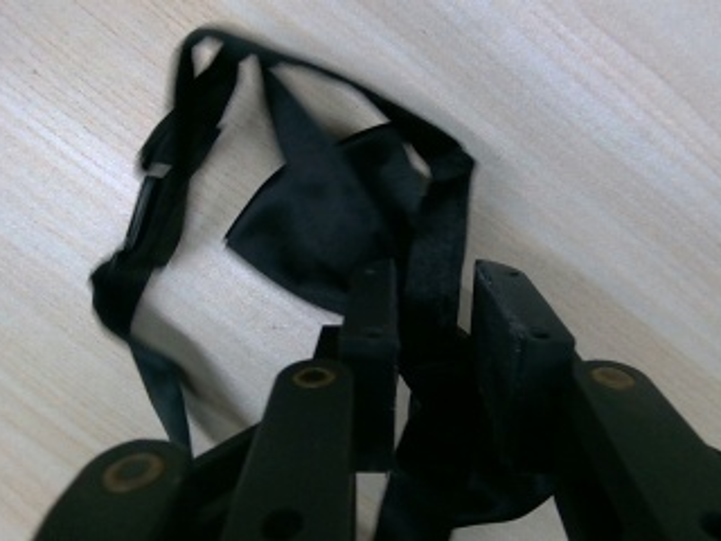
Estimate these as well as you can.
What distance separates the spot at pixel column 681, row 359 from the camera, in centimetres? about 12.0 centimetres
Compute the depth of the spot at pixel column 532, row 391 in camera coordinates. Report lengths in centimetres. about 7.4 centimetres
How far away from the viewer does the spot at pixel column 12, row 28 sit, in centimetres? about 12.3 centimetres
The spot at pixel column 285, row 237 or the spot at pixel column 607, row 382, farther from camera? the spot at pixel column 285, row 237
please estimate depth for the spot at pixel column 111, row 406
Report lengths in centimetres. about 13.5 centimetres
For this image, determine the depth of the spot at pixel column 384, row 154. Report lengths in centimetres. about 10.5 centimetres
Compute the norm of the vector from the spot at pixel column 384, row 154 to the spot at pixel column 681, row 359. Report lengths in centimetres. about 9.2 centimetres
